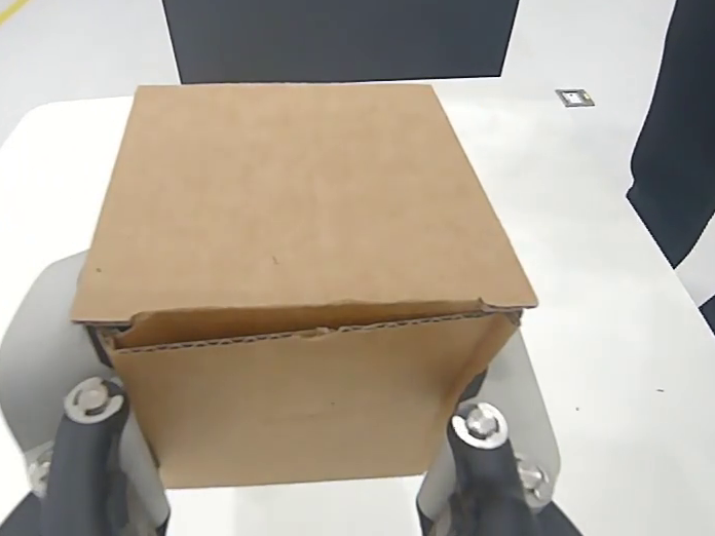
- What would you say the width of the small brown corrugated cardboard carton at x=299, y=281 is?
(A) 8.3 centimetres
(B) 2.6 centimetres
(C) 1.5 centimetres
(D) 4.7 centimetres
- A
